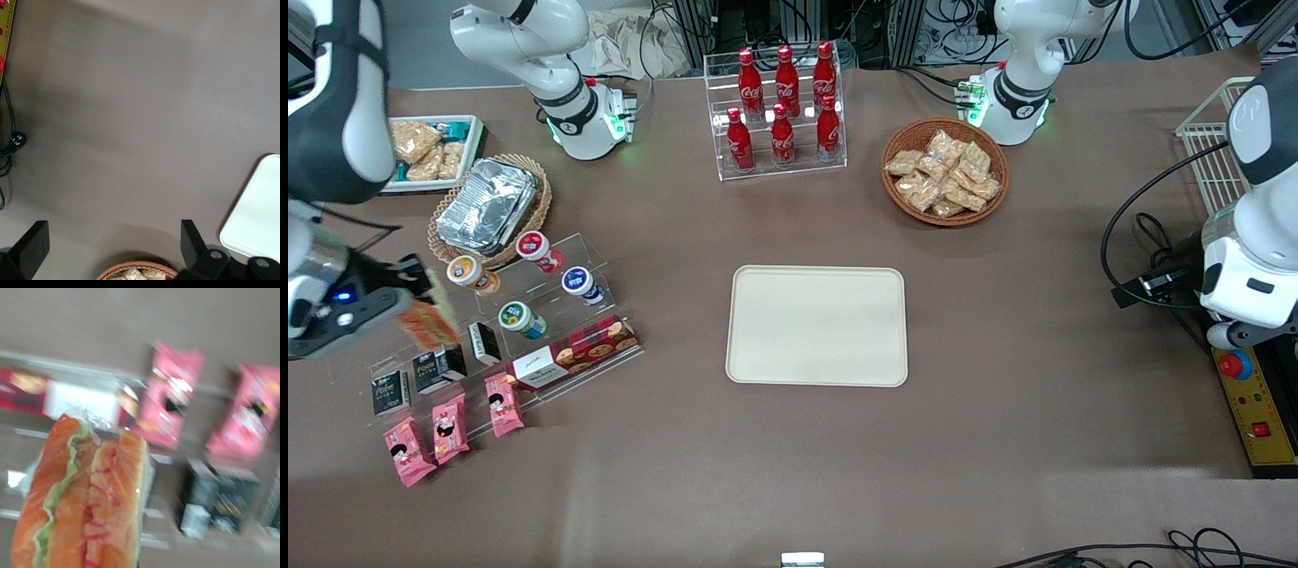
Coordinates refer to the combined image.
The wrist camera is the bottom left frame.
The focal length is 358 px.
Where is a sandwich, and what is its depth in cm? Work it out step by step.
Position in the image: (78, 532)
Endpoints: (13, 534), (138, 550)
Apparent size = sqrt((138 - 13)^2 + (550 - 534)^2) = 126 px
Actual size: about 4.4 cm
Distance = focal length * actual size / apparent size = 358 * 4.4 / 126 = 12.5 cm
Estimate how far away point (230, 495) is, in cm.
40.9
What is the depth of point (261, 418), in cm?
44.5
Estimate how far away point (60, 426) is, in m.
0.17
